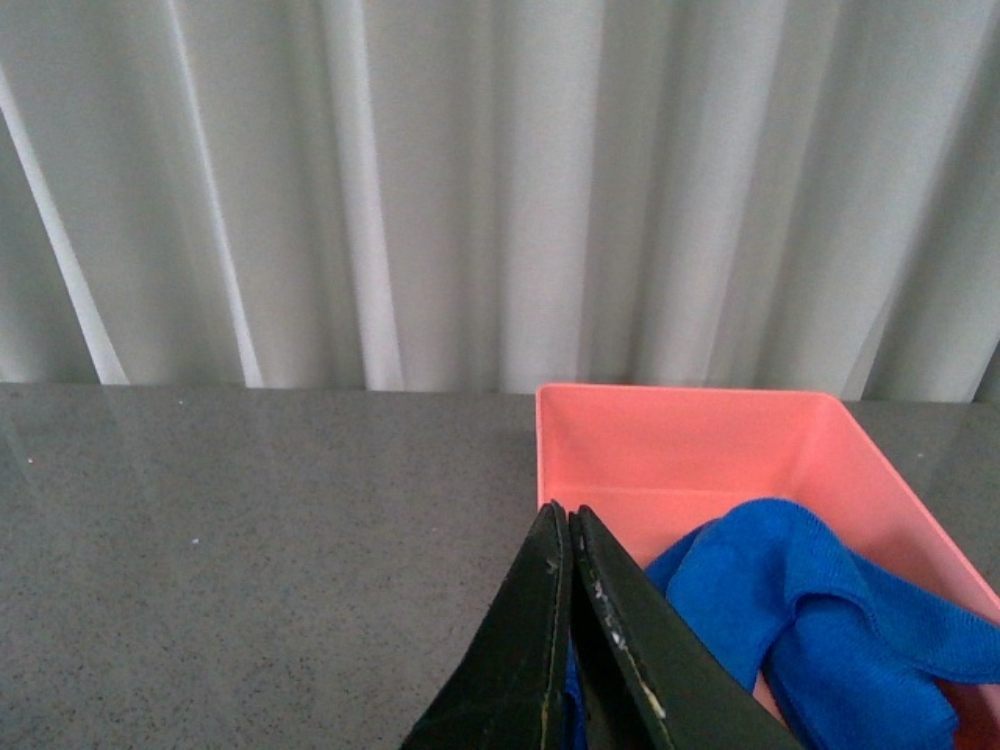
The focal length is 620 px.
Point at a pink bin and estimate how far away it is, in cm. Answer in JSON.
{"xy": [661, 460], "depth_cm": 51.7}
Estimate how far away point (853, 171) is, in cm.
55.6
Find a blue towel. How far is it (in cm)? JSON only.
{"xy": [849, 641], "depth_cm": 32.4}
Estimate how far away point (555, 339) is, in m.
0.650
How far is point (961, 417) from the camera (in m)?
0.645
